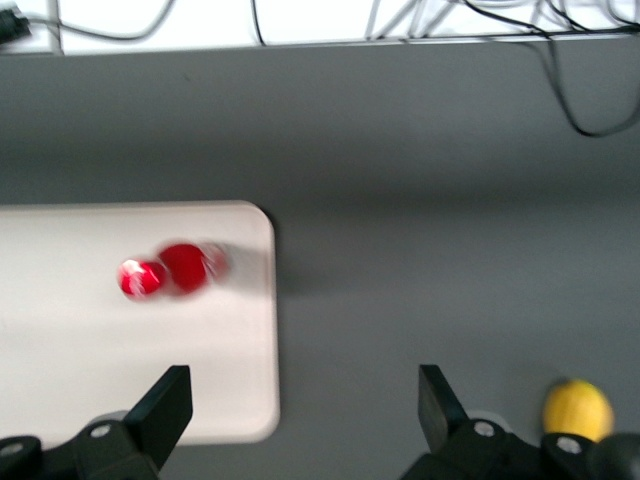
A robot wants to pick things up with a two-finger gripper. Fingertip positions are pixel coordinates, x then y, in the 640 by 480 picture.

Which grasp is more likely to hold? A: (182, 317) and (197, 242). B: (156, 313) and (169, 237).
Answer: B

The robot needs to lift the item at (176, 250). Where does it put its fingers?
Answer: [[162, 239], [176, 305]]

